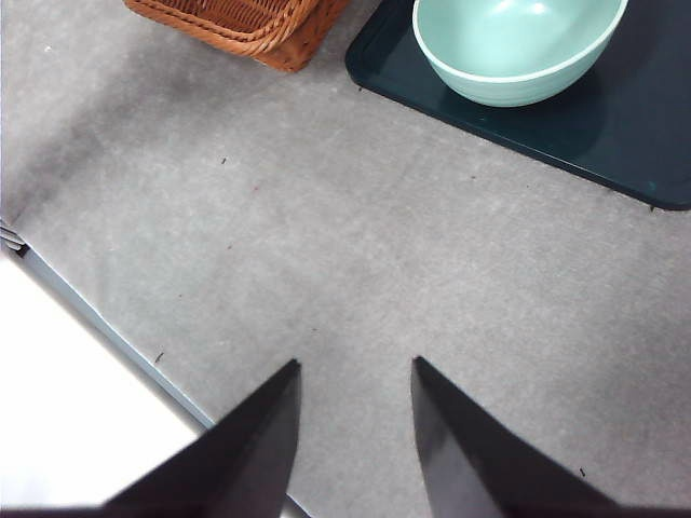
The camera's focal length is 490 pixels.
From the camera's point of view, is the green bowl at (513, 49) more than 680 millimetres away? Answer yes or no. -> No
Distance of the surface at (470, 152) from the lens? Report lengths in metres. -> Measured from the camera, the surface at (470, 152) is 0.326 metres away.
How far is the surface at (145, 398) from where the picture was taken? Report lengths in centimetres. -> In this image, the depth of the surface at (145, 398) is roughly 33.8 centimetres.
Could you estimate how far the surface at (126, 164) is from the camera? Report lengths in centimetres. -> The distance from the camera to the surface at (126, 164) is 42.3 centimetres.
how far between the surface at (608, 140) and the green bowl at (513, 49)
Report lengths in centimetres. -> The straight-line distance between the surface at (608, 140) and the green bowl at (513, 49) is 9.6 centimetres.
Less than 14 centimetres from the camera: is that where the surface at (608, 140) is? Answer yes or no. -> No
